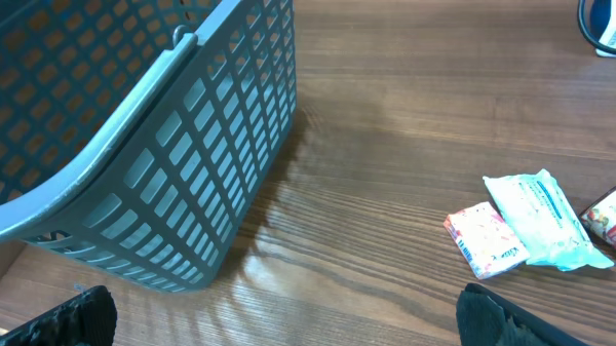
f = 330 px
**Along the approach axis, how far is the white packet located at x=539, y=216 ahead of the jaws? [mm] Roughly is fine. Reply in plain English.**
About 239 mm.

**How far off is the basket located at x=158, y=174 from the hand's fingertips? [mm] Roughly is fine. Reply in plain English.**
Estimated at 177 mm.

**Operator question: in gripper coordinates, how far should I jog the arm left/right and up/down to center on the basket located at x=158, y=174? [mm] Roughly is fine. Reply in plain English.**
The alignment correction needed for the basket located at x=158, y=174 in the tool frame is 93 mm to the left and 26 mm down.

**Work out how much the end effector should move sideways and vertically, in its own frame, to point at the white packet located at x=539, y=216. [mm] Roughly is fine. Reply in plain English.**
It's 274 mm to the right and 116 mm down.

